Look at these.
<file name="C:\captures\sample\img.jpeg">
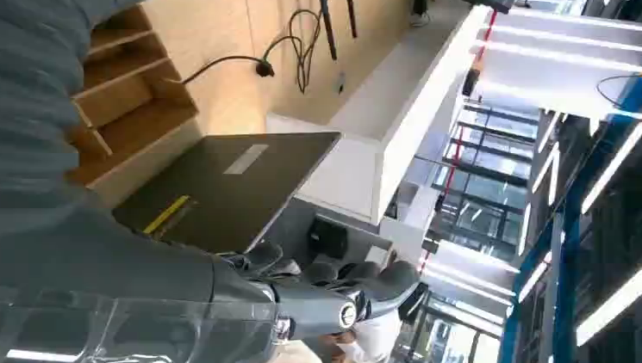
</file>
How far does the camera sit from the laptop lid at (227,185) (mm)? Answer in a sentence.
The depth is 425 mm.
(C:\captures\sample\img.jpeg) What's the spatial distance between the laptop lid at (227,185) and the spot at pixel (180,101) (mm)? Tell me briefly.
Best guess: 131 mm.
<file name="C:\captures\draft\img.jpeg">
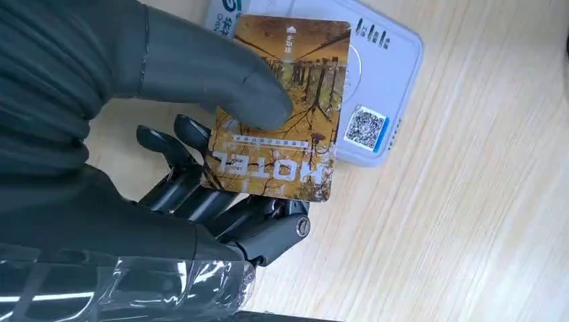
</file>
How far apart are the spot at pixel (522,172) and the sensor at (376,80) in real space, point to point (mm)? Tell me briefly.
Roughly 185 mm.
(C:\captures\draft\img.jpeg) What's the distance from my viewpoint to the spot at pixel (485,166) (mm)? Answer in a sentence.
It's 246 mm away.
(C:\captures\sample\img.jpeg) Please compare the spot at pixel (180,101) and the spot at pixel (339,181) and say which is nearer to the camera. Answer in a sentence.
The spot at pixel (180,101) is closer to the camera.
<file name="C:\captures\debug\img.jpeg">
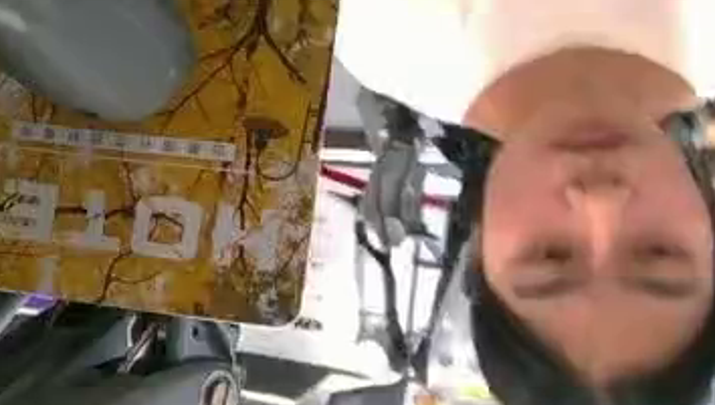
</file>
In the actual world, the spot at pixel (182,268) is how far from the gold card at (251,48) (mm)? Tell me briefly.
Somewhere around 31 mm.
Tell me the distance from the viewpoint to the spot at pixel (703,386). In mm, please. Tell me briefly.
607 mm or so.
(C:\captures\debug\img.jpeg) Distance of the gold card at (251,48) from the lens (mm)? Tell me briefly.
Approximately 118 mm.
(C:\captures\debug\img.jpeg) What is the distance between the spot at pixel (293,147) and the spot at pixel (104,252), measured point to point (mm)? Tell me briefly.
Roughly 29 mm in a straight line.
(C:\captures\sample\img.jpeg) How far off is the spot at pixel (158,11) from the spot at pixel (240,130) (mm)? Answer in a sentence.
That's roughly 258 mm.
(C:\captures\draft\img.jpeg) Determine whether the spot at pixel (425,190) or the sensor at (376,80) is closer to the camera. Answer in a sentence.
That would be the sensor at (376,80).
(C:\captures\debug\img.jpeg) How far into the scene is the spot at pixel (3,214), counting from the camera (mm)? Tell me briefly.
About 114 mm from the camera.
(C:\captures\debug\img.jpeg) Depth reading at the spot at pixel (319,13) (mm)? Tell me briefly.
120 mm, roughly.
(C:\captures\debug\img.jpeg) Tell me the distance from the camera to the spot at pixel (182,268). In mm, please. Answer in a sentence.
I'd say 114 mm.
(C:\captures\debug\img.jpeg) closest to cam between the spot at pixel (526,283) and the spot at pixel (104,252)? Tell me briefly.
the spot at pixel (104,252)
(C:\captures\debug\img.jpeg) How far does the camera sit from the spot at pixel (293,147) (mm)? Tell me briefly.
About 117 mm.
